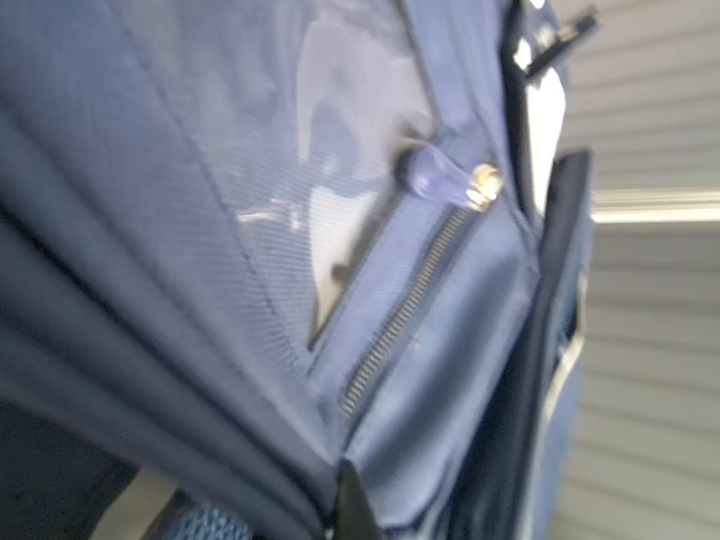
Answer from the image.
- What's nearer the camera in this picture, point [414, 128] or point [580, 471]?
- It's point [414, 128].
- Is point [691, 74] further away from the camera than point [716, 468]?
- nope
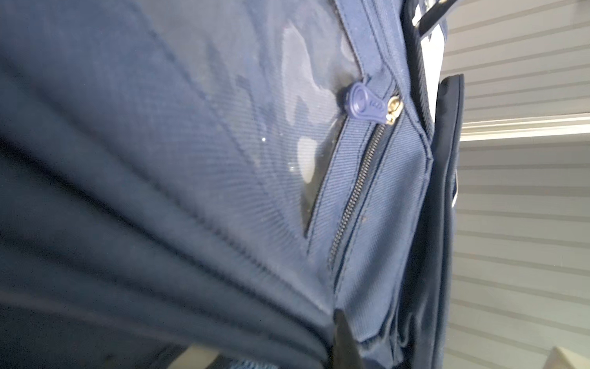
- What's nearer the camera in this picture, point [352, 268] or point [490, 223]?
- It's point [352, 268].
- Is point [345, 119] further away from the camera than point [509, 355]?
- nope
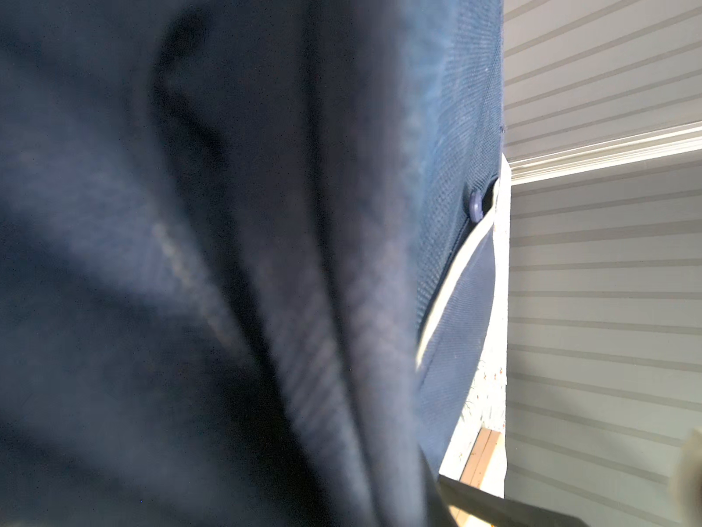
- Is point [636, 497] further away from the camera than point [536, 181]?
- nope
